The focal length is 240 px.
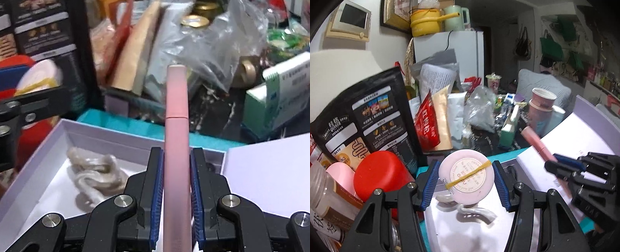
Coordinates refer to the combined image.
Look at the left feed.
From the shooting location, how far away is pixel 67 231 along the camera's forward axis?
71mm

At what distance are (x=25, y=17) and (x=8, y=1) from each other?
0.134 ft

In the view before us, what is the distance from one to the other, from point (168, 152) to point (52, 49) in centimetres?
27.9

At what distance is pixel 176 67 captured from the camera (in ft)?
0.488

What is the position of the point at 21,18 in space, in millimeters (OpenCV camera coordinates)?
(-200, -147, 282)

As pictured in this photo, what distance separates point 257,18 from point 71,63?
0.296 metres

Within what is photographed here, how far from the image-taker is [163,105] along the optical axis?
0.349 metres

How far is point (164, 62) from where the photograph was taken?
34.0 centimetres

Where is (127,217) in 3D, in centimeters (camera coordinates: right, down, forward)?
(-1.0, 3.2, 7.9)

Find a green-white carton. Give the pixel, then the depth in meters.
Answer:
(285, 79), 0.269 meters

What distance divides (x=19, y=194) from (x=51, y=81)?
0.184 m

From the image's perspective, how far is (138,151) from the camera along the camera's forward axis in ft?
0.967

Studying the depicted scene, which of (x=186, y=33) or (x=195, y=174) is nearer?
(x=195, y=174)

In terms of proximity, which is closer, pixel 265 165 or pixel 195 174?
pixel 195 174

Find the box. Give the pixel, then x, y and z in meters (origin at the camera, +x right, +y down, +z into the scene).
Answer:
[54,149], at (-0.138, 0.035, 0.306)

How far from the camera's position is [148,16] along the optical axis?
1.115 ft

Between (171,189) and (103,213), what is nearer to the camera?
(103,213)

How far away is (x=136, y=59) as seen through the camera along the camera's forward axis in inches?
13.18

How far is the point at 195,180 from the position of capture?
0.317ft

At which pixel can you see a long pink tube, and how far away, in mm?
[176,176], 112 mm
